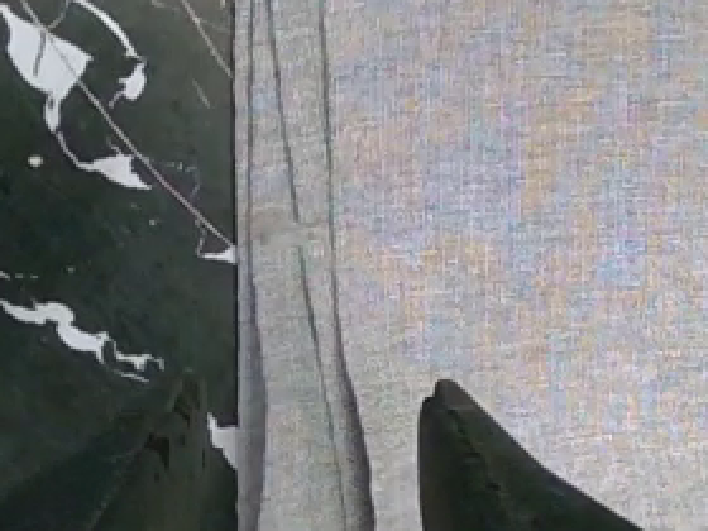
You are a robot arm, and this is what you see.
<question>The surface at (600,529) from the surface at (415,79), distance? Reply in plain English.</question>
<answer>The surface at (415,79) lies at a distance from the surface at (600,529) of about 17.7 centimeters.</answer>
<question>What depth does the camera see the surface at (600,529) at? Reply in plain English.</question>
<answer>From where the picture was taken, the surface at (600,529) is about 9.3 centimeters away.</answer>
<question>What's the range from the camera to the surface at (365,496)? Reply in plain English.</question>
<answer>The distance from the camera to the surface at (365,496) is 27.3 centimeters.</answer>
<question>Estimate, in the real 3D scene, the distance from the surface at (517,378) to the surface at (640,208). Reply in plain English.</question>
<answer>As the crow flies, the surface at (517,378) to the surface at (640,208) is 5.3 centimeters.</answer>
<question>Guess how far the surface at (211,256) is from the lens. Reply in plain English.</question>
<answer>The image puts the surface at (211,256) at a depth of 26.1 centimeters.</answer>
